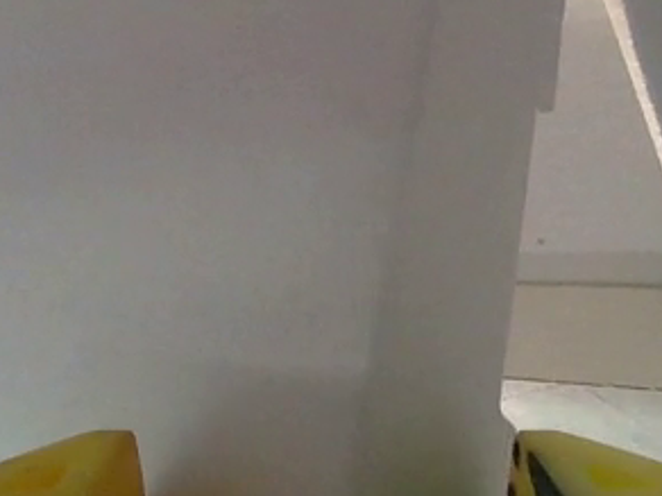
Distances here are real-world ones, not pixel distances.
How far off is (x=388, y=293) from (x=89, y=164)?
5.6 cm

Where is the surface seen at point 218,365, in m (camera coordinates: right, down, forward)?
(-0.012, 0.013, 0.100)

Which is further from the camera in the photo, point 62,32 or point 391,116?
point 62,32

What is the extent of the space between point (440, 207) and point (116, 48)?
0.061 meters

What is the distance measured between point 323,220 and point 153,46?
0.047m

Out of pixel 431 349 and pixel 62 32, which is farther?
pixel 62 32

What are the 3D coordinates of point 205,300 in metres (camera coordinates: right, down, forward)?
(-0.015, 0.006, 0.105)

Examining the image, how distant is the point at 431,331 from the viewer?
0.325 feet

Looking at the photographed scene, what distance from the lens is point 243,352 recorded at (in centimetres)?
9.8

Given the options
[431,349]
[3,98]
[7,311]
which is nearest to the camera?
[431,349]

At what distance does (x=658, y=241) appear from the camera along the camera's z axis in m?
0.201

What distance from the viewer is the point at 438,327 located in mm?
100

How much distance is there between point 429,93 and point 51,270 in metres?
0.059

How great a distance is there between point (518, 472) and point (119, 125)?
0.237 feet

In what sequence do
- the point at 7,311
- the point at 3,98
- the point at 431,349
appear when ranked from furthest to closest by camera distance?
1. the point at 3,98
2. the point at 7,311
3. the point at 431,349

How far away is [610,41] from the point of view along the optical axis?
0.170 m

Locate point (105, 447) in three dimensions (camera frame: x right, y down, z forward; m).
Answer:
(-0.022, 0.019, 0.087)

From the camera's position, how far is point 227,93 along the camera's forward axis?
11.5cm

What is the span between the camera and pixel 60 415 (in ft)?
0.371

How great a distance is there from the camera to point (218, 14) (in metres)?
0.122

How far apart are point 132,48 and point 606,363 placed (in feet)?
0.515

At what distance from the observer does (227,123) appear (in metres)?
0.113
